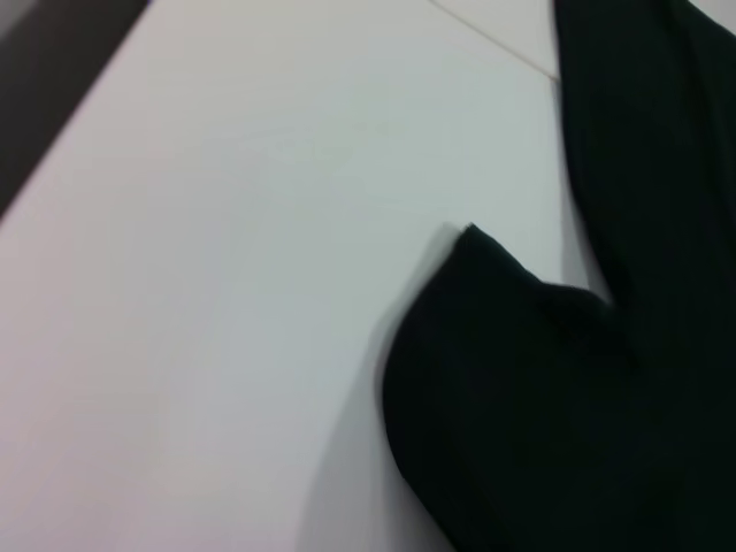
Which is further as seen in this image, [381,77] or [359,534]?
[381,77]

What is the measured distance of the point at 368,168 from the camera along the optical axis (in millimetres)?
296

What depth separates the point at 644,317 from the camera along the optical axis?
0.338 metres

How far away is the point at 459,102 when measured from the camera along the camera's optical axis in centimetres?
36.2

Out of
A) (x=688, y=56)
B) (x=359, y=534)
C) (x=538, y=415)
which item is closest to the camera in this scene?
(x=359, y=534)

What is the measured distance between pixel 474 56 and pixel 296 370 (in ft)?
0.811

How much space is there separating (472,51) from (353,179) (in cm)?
15.7

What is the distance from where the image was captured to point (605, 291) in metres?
0.340

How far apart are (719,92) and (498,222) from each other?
1.025ft

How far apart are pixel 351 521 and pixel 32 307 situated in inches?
4.24

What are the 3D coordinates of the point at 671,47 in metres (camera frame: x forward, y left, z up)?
(0.542, -0.238, 0.178)

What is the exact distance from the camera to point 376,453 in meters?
0.223

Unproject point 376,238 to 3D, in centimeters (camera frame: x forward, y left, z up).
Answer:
(27.5, -0.6, 1.6)

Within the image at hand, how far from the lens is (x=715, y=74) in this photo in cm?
54.6

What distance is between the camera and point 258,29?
12.13 inches

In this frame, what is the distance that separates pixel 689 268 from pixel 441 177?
0.161 meters

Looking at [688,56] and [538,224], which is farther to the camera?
[688,56]

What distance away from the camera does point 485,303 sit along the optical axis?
28.9 centimetres

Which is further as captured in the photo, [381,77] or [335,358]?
[381,77]

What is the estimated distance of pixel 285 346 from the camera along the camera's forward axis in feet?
0.742

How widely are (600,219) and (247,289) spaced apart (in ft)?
0.713

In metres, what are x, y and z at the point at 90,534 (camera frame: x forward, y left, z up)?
(0.169, 0.065, -0.061)

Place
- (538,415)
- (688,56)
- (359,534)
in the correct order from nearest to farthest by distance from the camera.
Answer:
(359,534) → (538,415) → (688,56)
